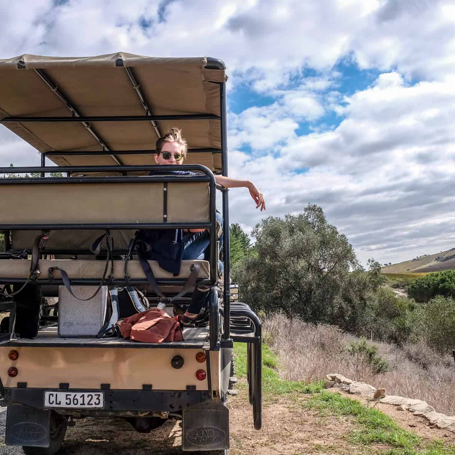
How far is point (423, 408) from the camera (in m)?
6.258
